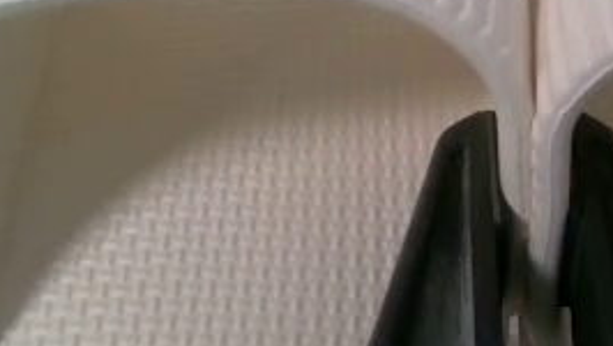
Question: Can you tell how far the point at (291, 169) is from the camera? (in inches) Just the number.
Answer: 9.0

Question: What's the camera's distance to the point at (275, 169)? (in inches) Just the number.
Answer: 9.1

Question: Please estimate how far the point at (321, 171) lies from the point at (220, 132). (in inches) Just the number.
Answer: 1.5

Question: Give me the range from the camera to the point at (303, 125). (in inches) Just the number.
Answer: 9.0

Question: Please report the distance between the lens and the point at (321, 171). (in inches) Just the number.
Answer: 8.7

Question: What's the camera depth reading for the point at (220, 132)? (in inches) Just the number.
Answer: 9.5

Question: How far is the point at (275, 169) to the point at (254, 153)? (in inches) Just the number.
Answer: 0.4

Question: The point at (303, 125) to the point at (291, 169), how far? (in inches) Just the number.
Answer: 0.5

